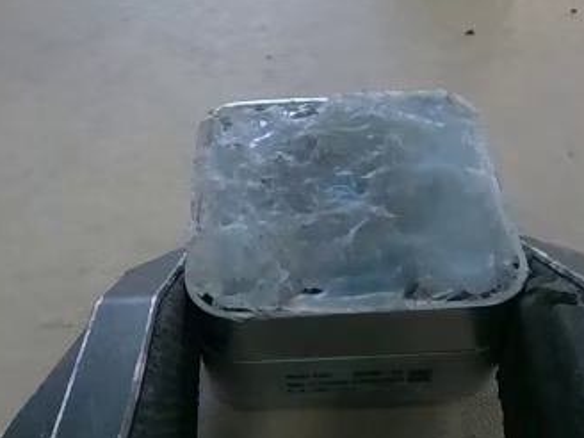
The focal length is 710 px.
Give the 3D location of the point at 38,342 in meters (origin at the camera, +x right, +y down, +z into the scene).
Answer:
(-0.038, 0.018, 0.104)

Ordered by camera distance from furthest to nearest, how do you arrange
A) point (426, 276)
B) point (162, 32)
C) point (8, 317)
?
point (162, 32), point (8, 317), point (426, 276)

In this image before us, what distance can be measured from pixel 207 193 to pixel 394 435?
0.136 ft

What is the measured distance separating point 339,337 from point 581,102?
9.5cm

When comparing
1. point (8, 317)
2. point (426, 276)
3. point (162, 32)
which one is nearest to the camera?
point (426, 276)

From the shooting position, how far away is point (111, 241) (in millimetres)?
119

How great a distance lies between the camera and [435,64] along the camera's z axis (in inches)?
6.22

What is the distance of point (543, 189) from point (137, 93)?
0.084 metres

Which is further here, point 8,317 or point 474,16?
point 474,16

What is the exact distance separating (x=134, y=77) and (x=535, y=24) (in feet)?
0.315

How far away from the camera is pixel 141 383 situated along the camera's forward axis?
6.5 centimetres

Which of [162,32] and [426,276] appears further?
[162,32]

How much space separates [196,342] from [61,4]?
0.122 metres

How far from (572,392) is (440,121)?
45 mm

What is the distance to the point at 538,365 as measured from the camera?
0.073 m

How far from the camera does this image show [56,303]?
0.109 m

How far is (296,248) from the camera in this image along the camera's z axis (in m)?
0.083

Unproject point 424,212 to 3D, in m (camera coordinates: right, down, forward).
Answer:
(0.016, -0.001, 0.086)

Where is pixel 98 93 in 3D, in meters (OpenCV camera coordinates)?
(-0.041, -0.027, 0.149)

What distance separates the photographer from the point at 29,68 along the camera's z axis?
156mm

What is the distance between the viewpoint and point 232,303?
0.078 metres

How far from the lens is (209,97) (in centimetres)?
14.9
